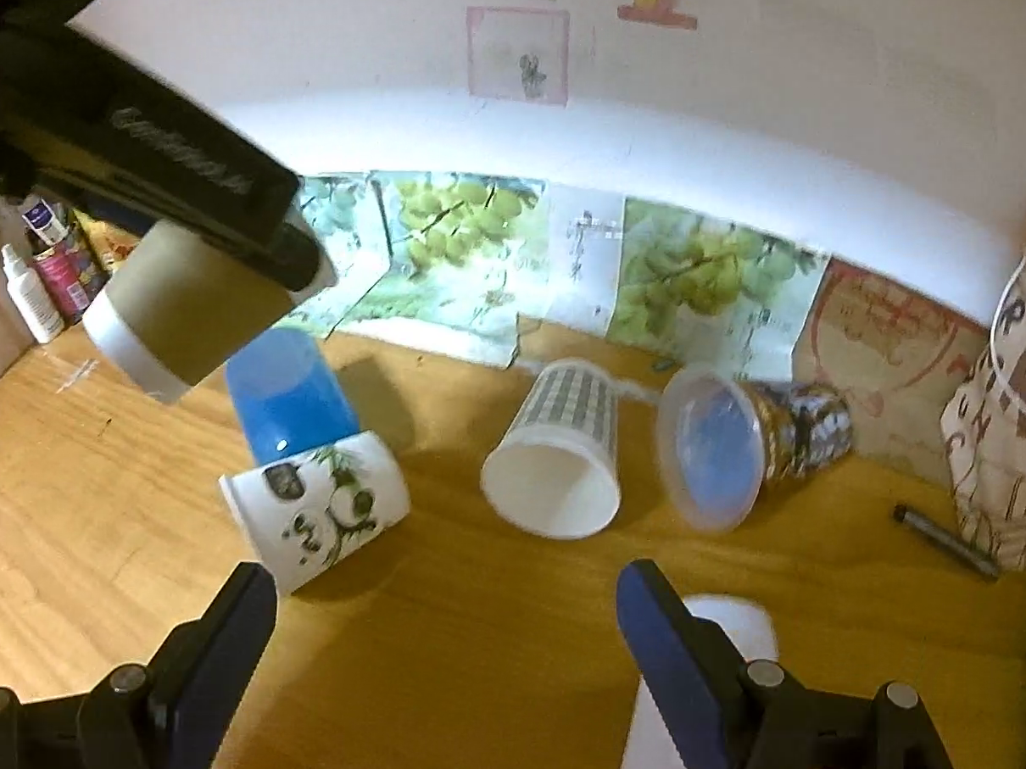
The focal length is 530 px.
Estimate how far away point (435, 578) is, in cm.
27.3
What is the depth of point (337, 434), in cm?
29.0
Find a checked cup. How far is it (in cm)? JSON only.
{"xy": [560, 449], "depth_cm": 24.1}
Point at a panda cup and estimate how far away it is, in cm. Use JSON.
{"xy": [314, 509], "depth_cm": 24.2}
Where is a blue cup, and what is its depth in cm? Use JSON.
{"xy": [292, 392], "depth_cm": 30.5}
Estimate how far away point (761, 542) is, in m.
0.26
